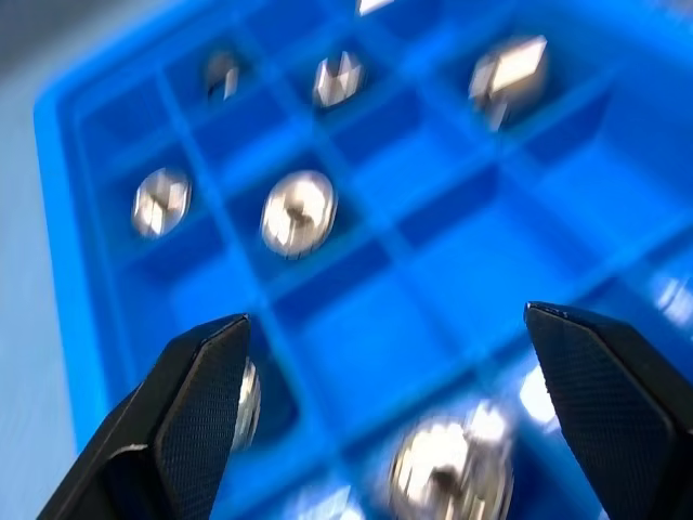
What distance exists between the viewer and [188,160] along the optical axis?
0.207 metres

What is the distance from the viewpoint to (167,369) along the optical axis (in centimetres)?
7.4

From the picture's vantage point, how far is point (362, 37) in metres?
0.209

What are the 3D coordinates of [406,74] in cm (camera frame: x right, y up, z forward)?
(2.6, 8.1, 18.4)

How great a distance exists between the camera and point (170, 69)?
22.4 centimetres

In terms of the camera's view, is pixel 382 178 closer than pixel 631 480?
No

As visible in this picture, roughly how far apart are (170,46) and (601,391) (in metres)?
0.243

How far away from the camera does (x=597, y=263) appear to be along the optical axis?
133mm

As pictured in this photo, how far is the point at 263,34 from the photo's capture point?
22.8cm

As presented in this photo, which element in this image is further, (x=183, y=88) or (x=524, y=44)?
(x=183, y=88)

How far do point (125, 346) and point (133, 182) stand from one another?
0.319 feet

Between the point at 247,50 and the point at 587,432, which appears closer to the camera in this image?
the point at 587,432

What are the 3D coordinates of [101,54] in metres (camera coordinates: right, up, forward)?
(-0.130, 0.110, 0.224)

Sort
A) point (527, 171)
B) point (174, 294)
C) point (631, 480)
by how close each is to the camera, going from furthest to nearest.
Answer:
point (174, 294)
point (527, 171)
point (631, 480)

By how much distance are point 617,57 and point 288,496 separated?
0.590 feet

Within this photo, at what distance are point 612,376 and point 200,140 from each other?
19.8 cm

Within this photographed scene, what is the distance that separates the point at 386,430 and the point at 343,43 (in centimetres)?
18.0

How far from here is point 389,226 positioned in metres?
0.156

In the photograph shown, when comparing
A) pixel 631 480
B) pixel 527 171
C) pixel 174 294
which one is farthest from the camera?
pixel 174 294

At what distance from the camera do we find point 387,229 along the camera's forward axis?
0.511 ft

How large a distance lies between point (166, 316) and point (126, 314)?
0.084 ft

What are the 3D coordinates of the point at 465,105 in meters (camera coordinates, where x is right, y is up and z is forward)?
(0.052, 0.069, 0.186)

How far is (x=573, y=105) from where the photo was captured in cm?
15.5
